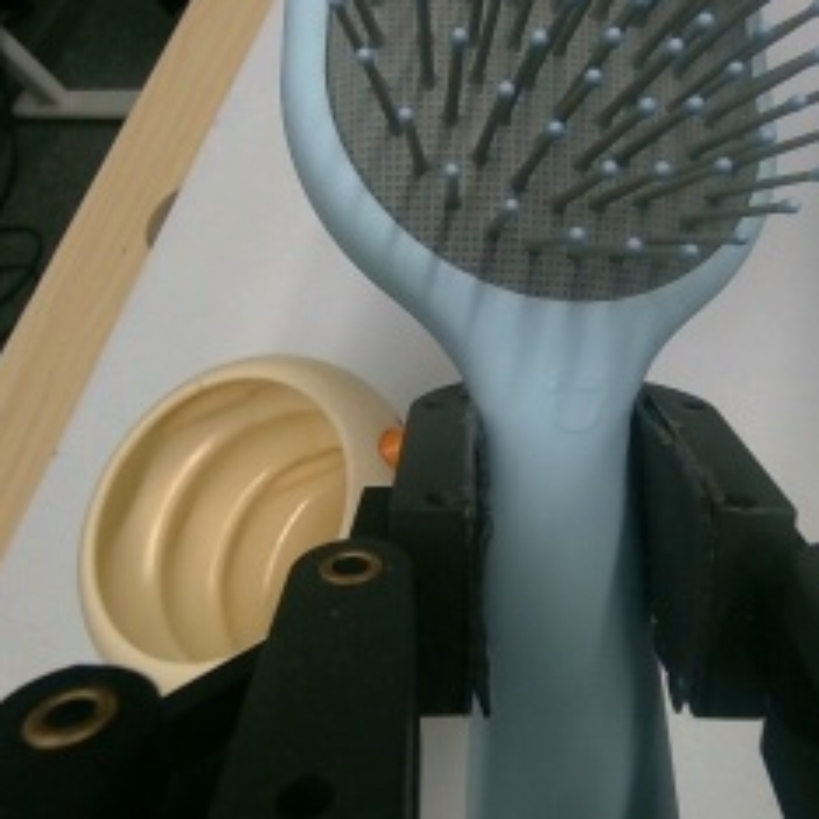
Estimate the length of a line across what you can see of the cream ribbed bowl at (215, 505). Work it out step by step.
Real span ≈ 9.5 cm
Edges: (102, 652), (330, 368)
Apparent span = √((330 - 102)² + (652 - 368)²) = 364 px
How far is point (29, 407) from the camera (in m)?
0.410
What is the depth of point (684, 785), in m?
0.234
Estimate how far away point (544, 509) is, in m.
0.090
